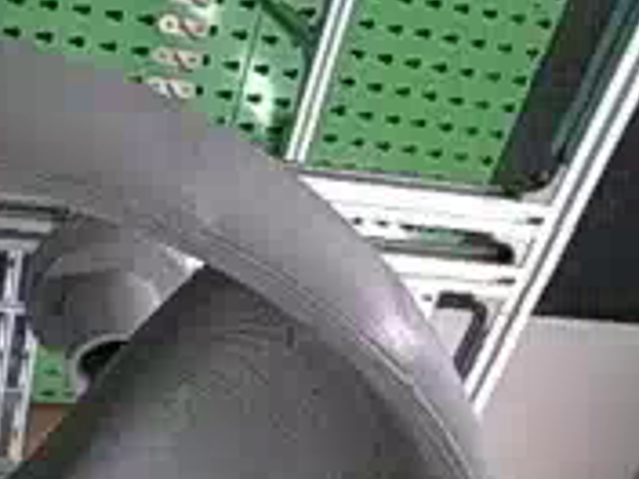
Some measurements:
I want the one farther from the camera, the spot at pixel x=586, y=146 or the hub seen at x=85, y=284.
The spot at pixel x=586, y=146.
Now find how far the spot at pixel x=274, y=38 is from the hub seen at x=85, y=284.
1.02 meters.
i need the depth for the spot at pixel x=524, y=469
2.20 meters.
